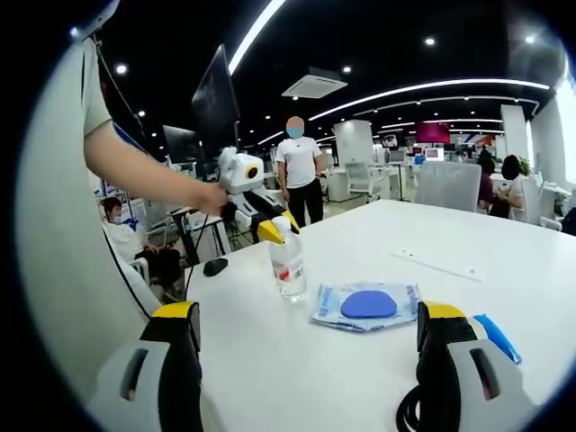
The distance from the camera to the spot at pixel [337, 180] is 385.7 centimeters.
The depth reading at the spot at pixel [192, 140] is 164.1 centimeters.
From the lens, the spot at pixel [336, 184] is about 392.4 centimeters away.
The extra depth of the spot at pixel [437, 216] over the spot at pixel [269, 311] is 36.7 centimeters.
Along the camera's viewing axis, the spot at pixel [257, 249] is 72.4 centimeters out.
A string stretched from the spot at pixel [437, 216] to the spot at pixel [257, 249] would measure 83.3 centimeters.
